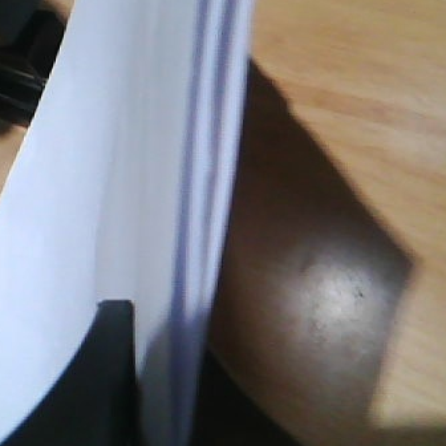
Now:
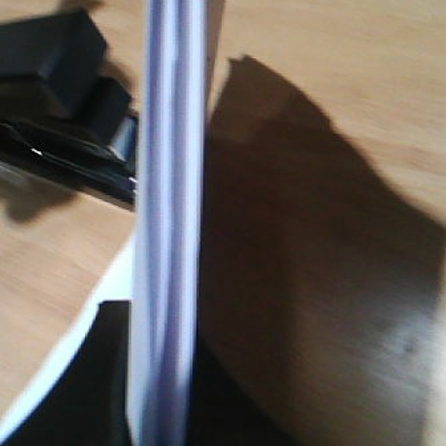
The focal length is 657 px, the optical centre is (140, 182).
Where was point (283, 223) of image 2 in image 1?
hidden
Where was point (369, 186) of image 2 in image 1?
[281, 123]
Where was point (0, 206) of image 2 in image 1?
out of view
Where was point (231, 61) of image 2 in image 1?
hidden
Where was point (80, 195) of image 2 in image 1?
[14, 127]
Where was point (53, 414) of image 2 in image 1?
on the gripper
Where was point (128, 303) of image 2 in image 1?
on the gripper
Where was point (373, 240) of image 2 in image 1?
[282, 171]
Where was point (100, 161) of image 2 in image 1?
[35, 93]
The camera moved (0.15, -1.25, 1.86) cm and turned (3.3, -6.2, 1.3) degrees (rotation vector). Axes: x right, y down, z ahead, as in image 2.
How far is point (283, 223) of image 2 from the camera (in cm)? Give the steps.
Match in image 1: hidden, so can't triangulate
Depth ≈ 26.1 cm
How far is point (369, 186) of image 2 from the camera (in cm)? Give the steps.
Match in image 1: (281, 123)
Lens distortion: small
Corrected for the turn = (281, 123) rotated by (-3.3, 6.2, -1.3) degrees = (356, 156)
Parallax in y = 156 − 186 = -30 px
Pixels from centre = 156 − 182 = -26 px
Depth = (focal length × move down − pixels from centre × move ahead) ÷ parallax = (657 × (-1.25) − (-26) × 1.86) ÷ (-30) = (-821.25 − (-48.36)) ÷ (-30) = -772.89 ÷ (-30) = 25.8 cm
